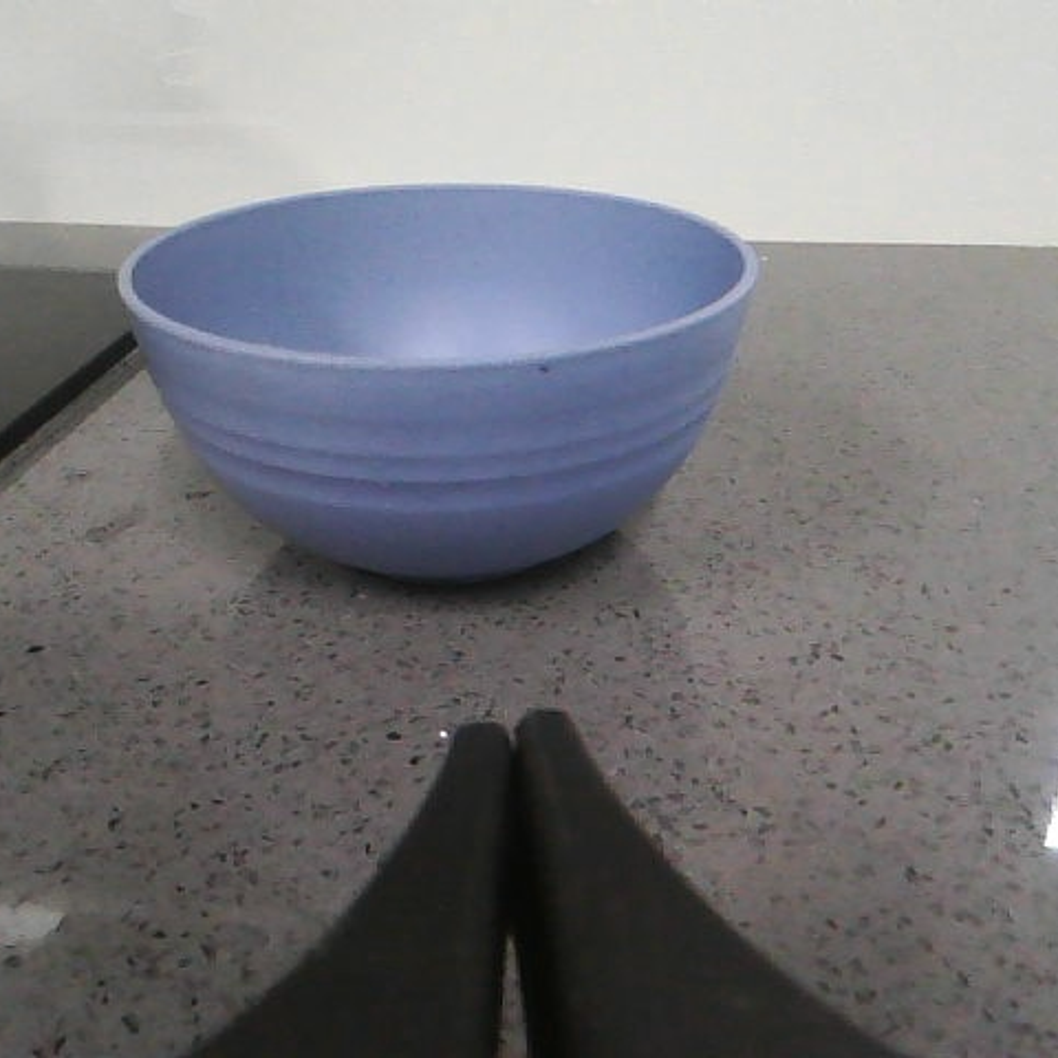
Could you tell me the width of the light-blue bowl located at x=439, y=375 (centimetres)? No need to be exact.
~12 centimetres
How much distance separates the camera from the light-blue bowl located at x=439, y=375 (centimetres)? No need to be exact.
~20 centimetres
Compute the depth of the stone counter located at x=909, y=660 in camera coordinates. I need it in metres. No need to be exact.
~0.24 metres
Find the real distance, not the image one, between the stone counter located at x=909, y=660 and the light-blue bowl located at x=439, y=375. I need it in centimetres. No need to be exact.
~12 centimetres
